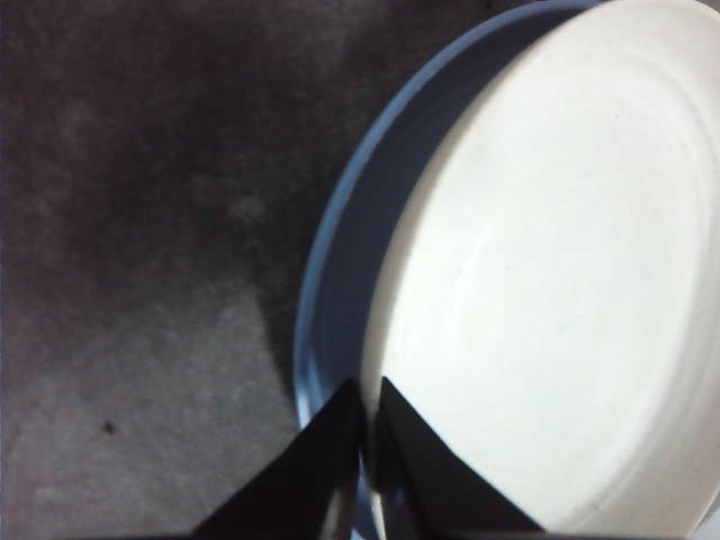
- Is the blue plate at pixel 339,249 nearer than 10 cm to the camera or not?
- no
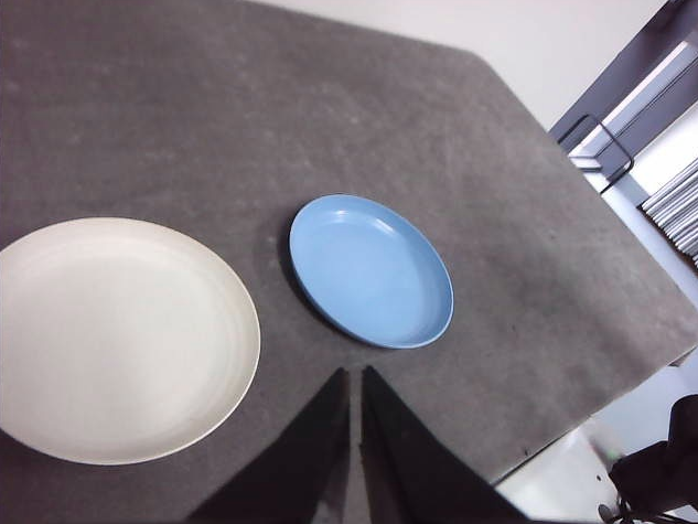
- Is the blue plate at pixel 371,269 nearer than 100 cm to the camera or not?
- yes
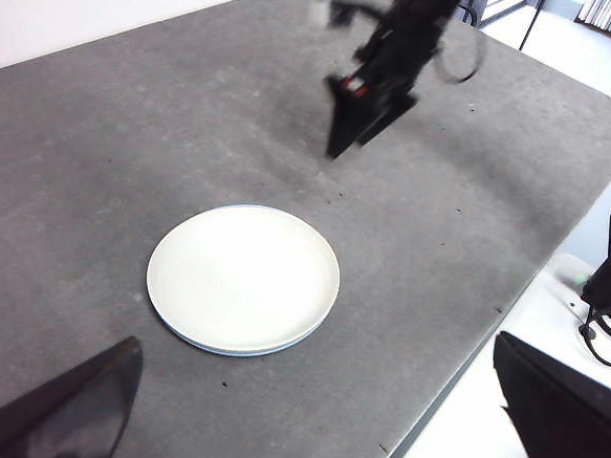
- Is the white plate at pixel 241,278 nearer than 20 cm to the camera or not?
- no
